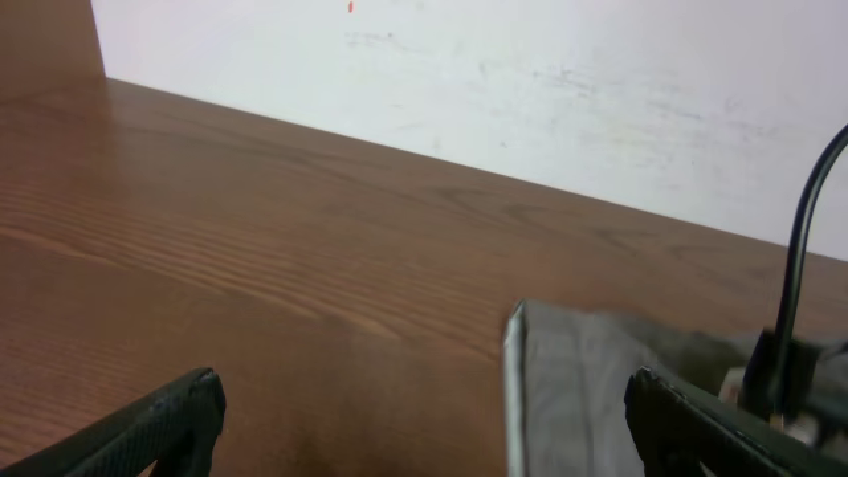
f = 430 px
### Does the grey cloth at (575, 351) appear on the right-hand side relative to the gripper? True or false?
true

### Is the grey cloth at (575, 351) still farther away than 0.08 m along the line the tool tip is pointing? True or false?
true

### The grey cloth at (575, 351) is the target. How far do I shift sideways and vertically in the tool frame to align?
right 0.119 m, down 0.159 m

